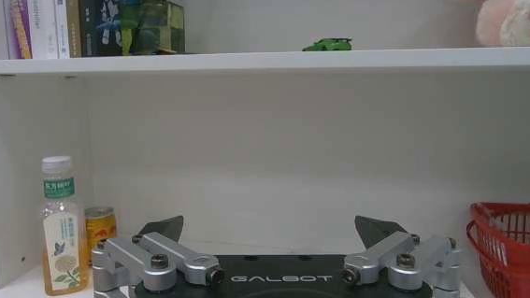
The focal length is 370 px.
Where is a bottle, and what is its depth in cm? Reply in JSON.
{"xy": [63, 227], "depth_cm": 53.0}
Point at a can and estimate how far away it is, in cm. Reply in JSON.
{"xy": [101, 230], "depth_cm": 61.6}
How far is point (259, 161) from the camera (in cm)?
68.7
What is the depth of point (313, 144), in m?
0.66
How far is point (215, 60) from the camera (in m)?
0.43
